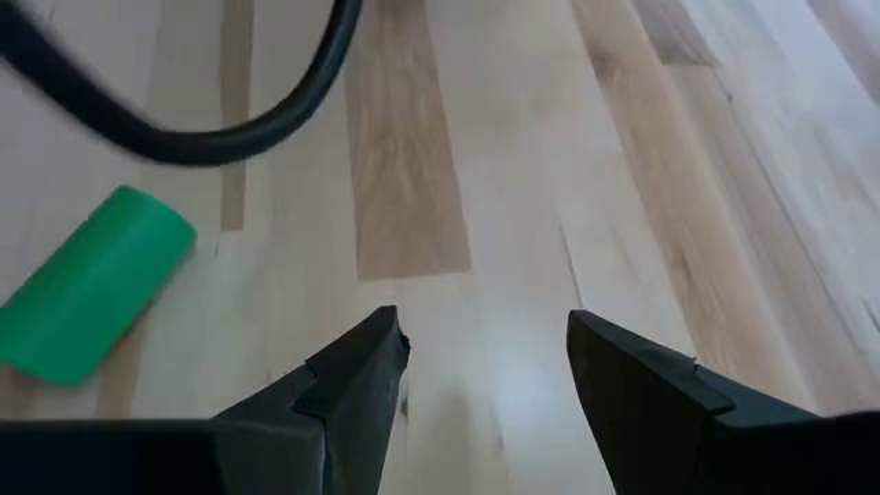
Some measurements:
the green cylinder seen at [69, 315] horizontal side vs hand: left
